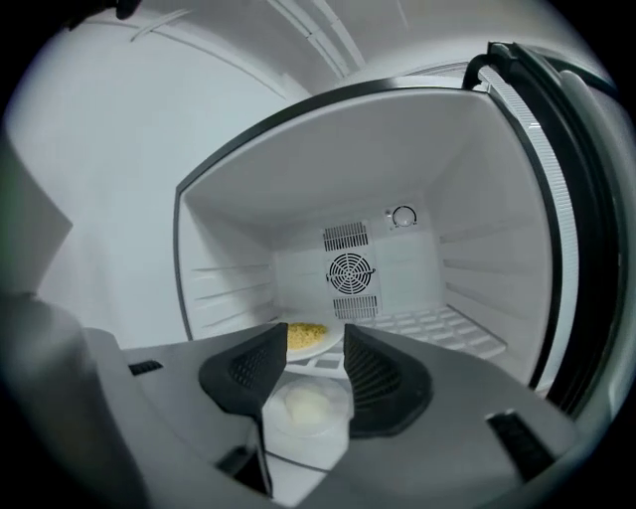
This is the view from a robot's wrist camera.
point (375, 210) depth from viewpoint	0.279 meters
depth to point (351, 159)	0.157 meters
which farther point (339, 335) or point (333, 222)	point (333, 222)
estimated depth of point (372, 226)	0.282 meters
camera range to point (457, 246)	0.171 meters
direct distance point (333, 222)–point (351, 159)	0.157 meters
